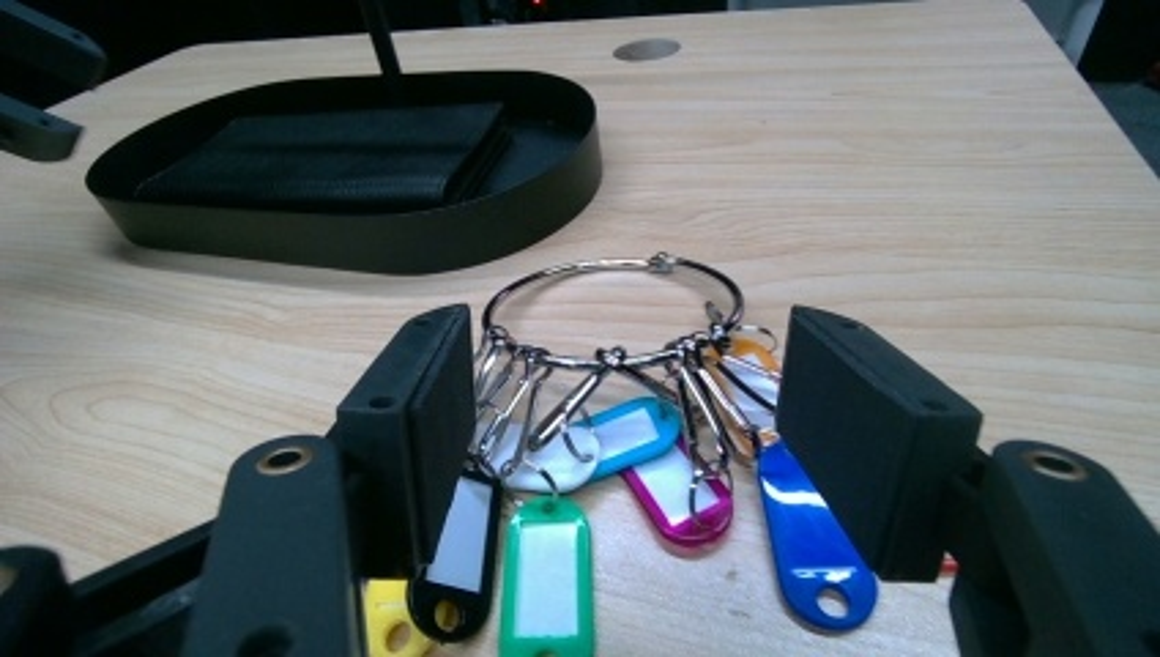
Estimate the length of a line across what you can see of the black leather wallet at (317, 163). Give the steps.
Real span ~ 19.6 cm
Edges: (161, 170), (500, 155)
Span in the image = sqrt((500 - 161)**2 + (170 - 155)**2) = 339 px
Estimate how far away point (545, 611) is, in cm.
13.9
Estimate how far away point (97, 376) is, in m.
0.236
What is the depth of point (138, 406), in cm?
22.0
